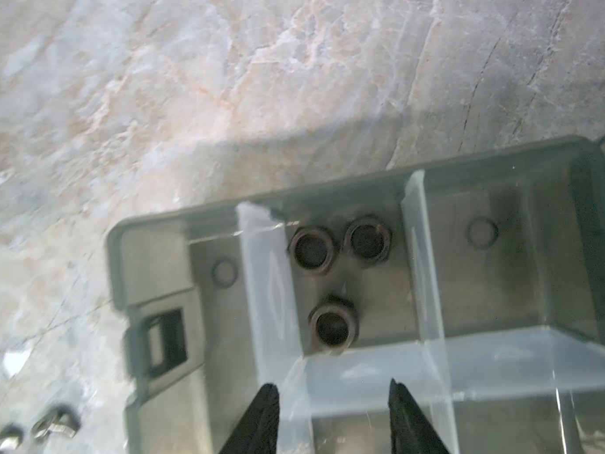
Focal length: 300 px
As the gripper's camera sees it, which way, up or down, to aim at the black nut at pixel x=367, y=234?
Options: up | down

up

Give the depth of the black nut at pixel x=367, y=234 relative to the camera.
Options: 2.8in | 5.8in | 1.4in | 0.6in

5.8in

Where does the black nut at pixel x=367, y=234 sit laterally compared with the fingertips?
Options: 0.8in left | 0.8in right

0.8in right

